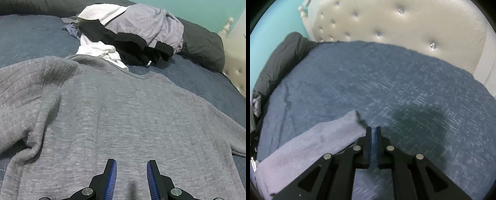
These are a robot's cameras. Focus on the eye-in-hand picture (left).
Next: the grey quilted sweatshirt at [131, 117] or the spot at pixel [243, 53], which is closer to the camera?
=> the grey quilted sweatshirt at [131, 117]
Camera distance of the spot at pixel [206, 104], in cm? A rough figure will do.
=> 36 centimetres
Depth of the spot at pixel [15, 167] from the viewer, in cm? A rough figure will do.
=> 11 centimetres
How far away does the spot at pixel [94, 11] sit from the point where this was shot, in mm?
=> 455 millimetres
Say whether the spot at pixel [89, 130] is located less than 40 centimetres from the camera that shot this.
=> yes
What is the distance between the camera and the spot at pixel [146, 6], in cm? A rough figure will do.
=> 55 centimetres
